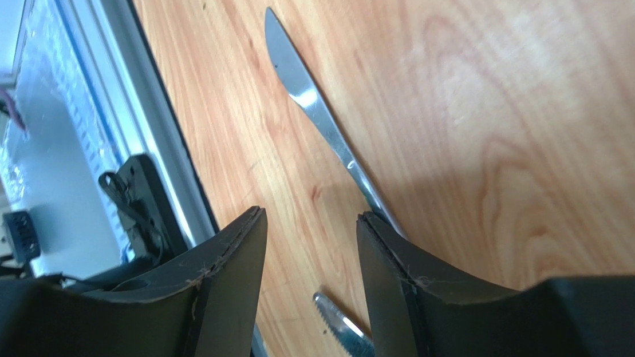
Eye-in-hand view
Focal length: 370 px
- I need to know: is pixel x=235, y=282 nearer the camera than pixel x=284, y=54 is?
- Yes
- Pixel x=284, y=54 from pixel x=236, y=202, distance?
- They're about 91 millimeters apart.
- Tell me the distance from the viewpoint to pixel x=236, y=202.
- It's 211 millimeters away.
